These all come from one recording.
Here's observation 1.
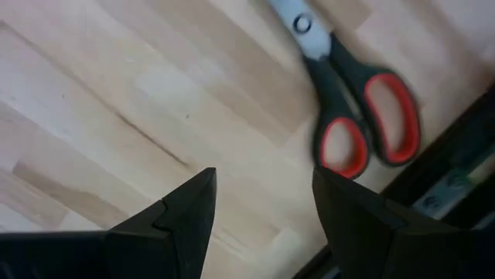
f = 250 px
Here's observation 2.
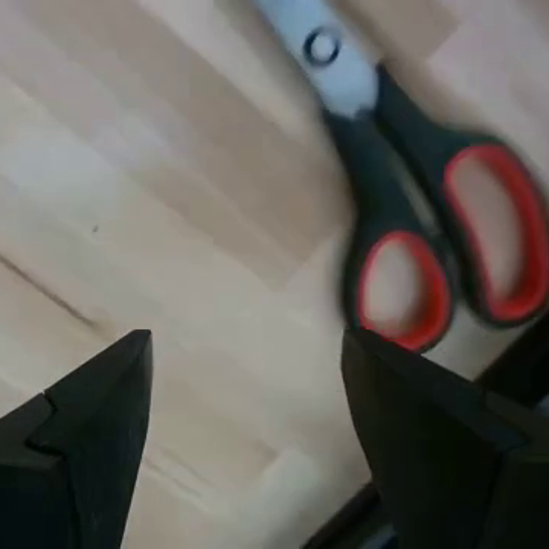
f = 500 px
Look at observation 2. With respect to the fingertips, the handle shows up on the right side of the frame.
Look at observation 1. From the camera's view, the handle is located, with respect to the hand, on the right.
